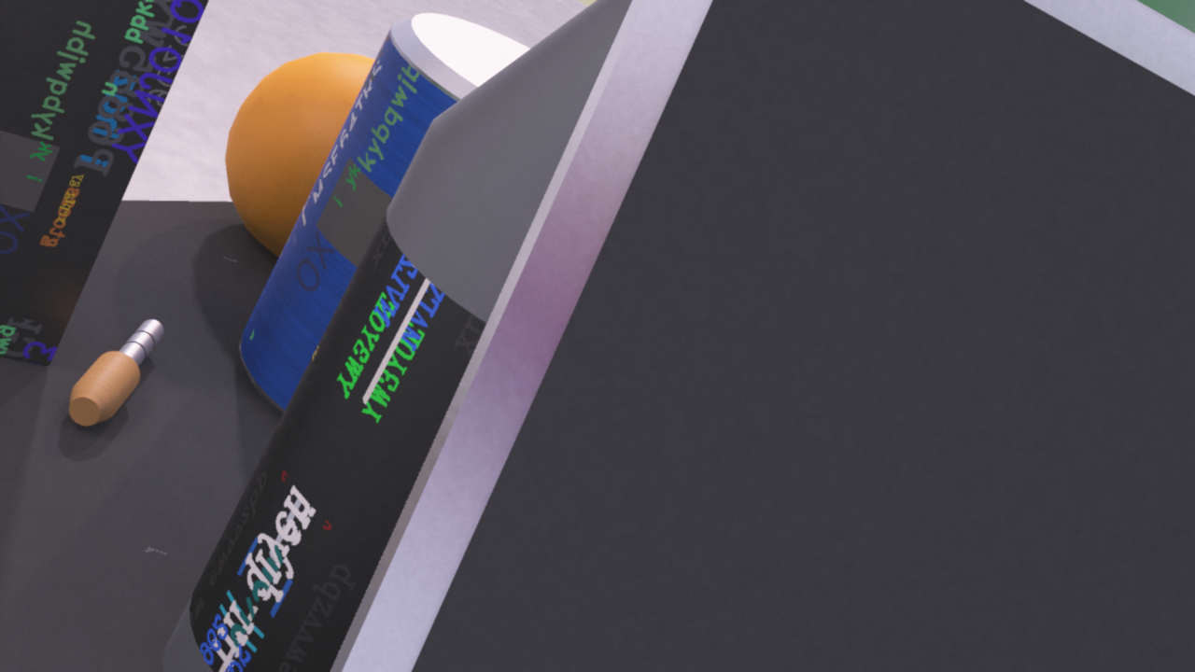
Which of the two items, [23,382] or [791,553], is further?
[23,382]

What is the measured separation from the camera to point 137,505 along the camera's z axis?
37.8 centimetres

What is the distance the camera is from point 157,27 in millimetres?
370

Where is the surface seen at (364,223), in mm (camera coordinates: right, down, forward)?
(-61, -29, 420)

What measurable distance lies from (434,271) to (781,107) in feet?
0.255

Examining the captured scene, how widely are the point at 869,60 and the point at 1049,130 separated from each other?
0.031 meters

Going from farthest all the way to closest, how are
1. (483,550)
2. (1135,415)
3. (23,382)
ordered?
1. (23,382)
2. (1135,415)
3. (483,550)

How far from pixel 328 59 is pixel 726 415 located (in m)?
0.314

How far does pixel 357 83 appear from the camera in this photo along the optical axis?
502 mm

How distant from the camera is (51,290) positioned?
397 mm

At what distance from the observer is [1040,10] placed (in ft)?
0.788

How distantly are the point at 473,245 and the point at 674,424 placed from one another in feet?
0.207

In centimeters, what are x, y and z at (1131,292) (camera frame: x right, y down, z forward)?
(8.2, -0.7, 24.8)

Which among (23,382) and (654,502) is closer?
(654,502)

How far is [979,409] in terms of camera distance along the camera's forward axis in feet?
0.797

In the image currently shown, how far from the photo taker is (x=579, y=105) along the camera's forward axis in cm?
27.6

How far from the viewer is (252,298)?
1.633 ft
